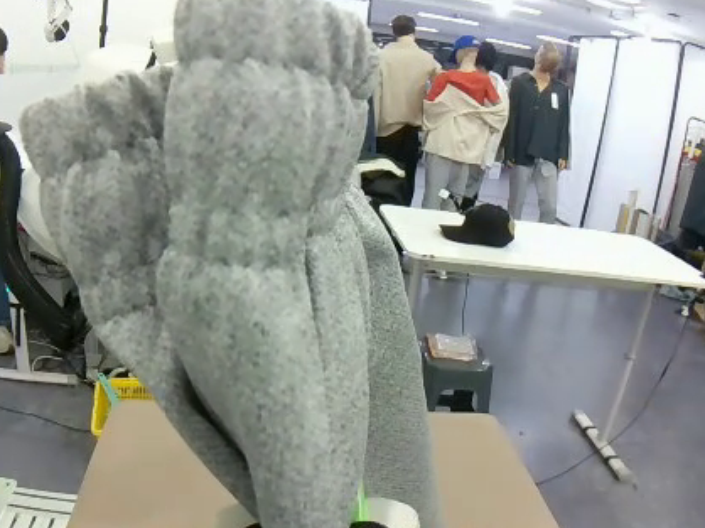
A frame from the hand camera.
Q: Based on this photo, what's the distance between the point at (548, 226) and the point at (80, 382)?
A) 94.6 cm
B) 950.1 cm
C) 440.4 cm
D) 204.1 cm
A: D) 204.1 cm
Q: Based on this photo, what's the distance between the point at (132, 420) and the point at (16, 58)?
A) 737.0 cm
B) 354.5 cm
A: B) 354.5 cm
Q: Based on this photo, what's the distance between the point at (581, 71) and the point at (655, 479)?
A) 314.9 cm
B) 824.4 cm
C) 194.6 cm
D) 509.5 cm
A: D) 509.5 cm
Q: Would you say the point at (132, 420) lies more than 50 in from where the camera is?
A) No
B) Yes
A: A) No
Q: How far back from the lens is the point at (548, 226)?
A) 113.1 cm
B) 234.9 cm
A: B) 234.9 cm
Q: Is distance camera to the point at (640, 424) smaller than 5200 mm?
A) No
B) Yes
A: B) Yes
